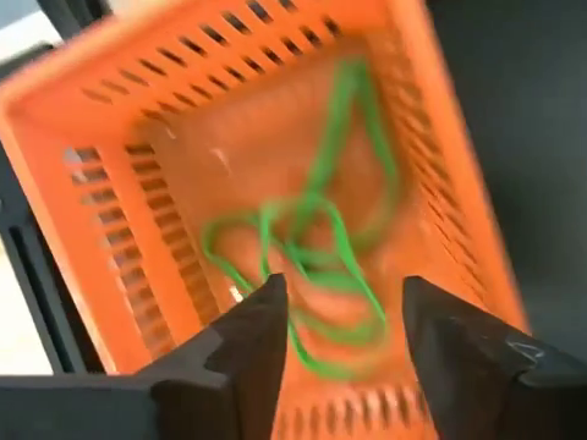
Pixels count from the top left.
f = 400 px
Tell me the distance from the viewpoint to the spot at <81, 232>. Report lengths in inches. 5 inches
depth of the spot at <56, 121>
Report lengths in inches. 5 inches
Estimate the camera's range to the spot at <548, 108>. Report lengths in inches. 5 inches
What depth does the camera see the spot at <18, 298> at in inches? 8 inches
